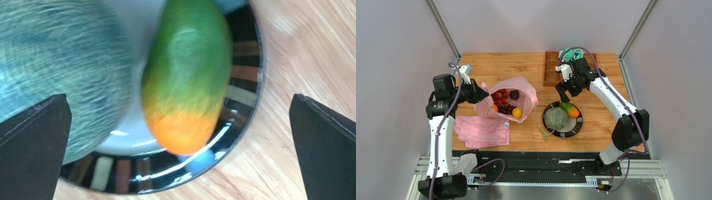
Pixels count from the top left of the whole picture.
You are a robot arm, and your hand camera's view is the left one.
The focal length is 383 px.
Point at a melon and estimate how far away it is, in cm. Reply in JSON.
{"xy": [29, 65], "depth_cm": 19.0}
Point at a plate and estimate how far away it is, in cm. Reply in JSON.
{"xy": [243, 25], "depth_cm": 29.0}
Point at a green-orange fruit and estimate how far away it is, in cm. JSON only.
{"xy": [190, 70], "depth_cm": 24.7}
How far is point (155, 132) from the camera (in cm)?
26.5
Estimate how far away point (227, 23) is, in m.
0.29
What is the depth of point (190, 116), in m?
0.25
